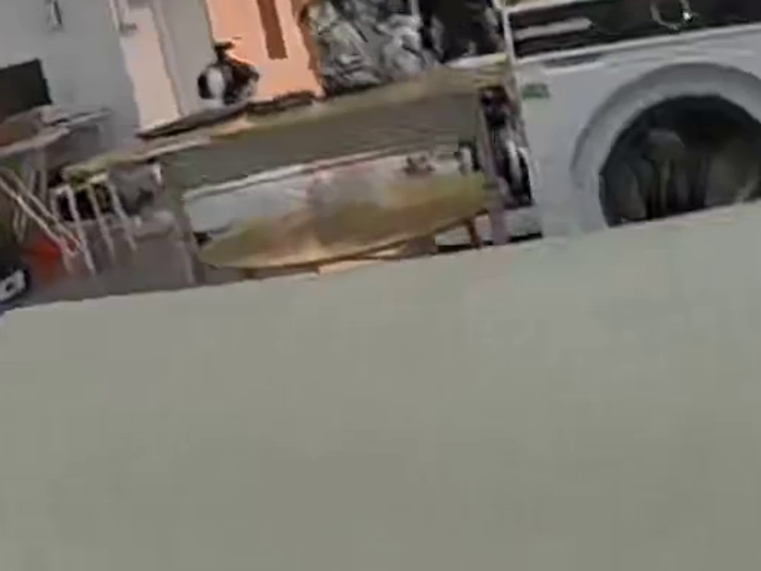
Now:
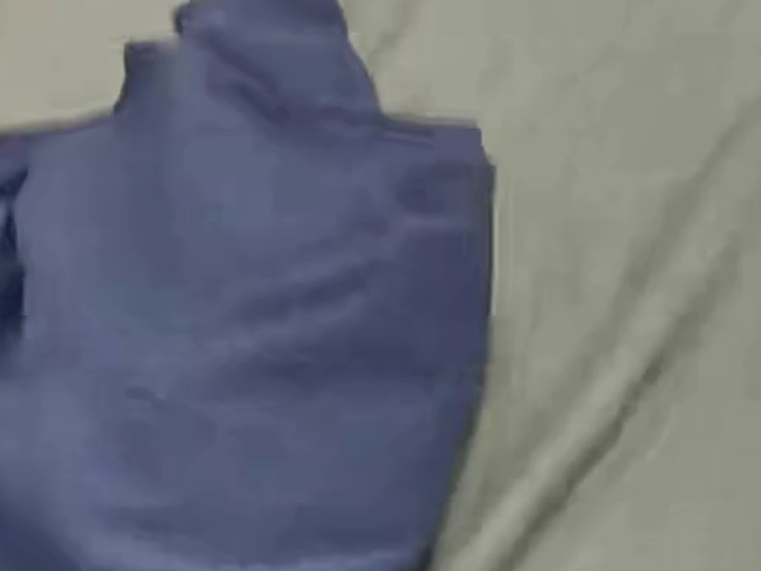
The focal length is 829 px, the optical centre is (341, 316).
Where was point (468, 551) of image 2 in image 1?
out of view
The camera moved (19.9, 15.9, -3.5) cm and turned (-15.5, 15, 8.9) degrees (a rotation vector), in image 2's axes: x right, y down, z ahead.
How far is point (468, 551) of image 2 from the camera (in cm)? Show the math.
Match in image 1: out of view, so can't triangulate
Depth by eye ≈ 17.7 cm
